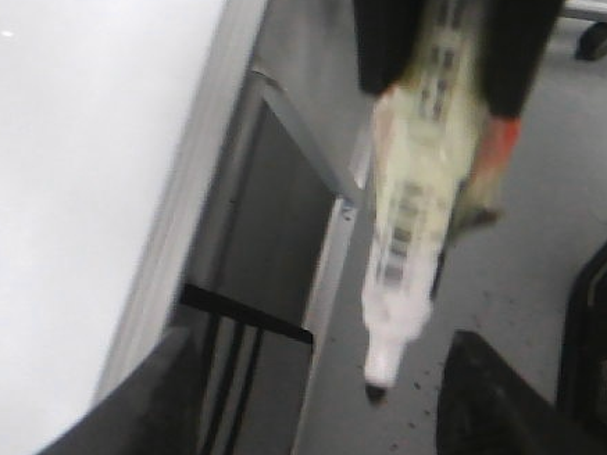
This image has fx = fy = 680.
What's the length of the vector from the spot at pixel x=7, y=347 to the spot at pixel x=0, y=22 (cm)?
~11.3 centimetres
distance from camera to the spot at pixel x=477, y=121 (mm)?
~120 millimetres
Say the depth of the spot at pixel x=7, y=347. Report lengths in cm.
~24.8 centimetres
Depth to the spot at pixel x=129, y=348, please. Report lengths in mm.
~270 millimetres
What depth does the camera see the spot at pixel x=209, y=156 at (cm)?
~28.7 centimetres
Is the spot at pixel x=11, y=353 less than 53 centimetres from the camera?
yes
